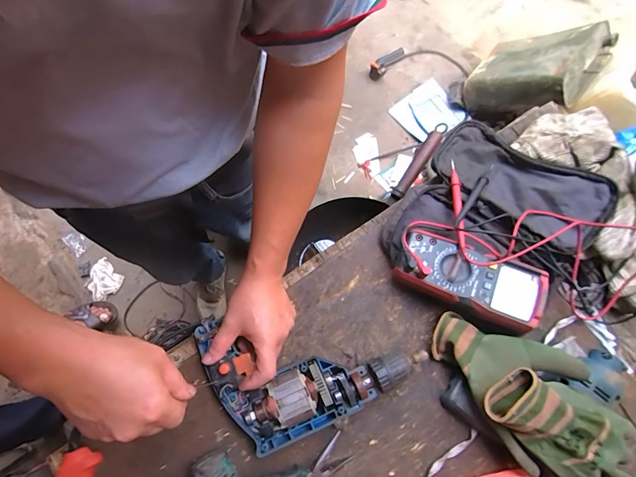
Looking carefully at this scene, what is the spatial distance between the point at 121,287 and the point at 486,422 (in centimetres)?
127.8

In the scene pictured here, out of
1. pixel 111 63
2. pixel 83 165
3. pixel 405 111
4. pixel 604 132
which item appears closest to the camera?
pixel 111 63

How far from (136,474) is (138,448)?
2.9 centimetres

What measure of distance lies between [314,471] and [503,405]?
236 mm

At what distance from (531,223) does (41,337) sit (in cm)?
57.5

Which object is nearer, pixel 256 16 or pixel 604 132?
pixel 256 16

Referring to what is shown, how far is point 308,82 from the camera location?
1.095ft

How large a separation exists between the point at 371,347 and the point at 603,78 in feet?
4.416

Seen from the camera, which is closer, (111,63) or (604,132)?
(111,63)

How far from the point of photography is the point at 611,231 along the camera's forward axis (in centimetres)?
46.6

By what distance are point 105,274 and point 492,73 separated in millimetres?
1691

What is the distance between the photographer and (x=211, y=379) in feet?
1.369

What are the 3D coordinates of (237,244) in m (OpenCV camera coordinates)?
(-0.311, 0.024, 1.304)

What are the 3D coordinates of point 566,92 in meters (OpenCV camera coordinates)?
(0.815, -0.479, 1.207)

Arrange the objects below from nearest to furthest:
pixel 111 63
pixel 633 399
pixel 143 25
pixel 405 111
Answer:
pixel 143 25
pixel 111 63
pixel 633 399
pixel 405 111

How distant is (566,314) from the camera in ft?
1.610

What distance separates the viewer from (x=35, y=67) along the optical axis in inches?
9.90

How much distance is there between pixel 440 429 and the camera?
452mm

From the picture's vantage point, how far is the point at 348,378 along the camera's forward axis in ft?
1.385

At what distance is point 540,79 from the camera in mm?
1240

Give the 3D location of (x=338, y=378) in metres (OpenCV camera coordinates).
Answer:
(0.024, 0.174, 0.424)

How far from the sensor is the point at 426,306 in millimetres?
494

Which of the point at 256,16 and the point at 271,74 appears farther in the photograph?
the point at 271,74
